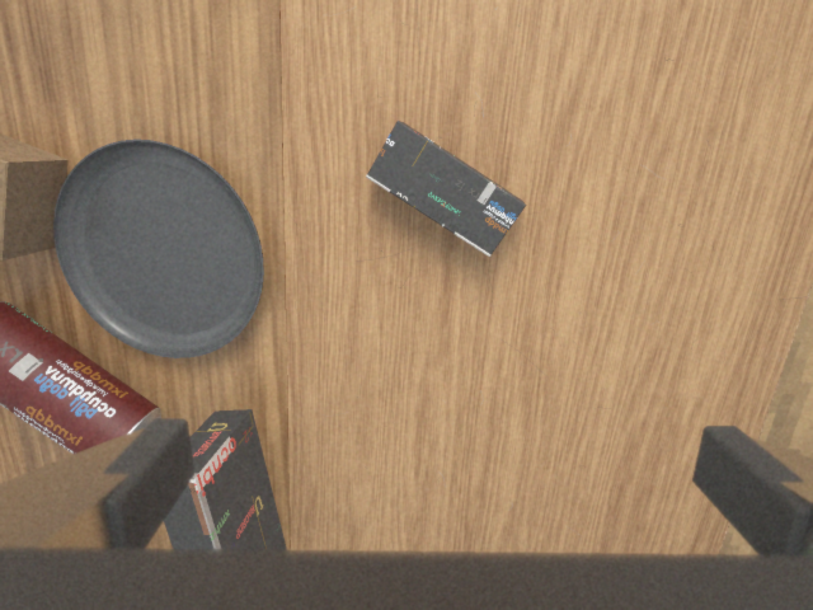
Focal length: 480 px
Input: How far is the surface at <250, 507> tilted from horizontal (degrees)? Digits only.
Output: 90
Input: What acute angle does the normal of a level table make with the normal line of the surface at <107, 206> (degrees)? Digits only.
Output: 0
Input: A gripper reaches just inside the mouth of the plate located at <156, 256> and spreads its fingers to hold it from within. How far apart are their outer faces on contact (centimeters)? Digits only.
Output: 13.9
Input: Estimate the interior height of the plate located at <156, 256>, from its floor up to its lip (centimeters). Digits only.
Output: 1.0
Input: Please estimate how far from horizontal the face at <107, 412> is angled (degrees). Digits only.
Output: 59
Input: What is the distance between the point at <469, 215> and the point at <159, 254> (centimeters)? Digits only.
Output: 20.5
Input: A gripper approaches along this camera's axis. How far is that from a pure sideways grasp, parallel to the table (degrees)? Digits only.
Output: 70
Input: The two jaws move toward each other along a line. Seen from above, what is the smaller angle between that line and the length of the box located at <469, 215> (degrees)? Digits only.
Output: 31
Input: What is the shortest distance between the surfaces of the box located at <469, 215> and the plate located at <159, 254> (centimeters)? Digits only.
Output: 7.7
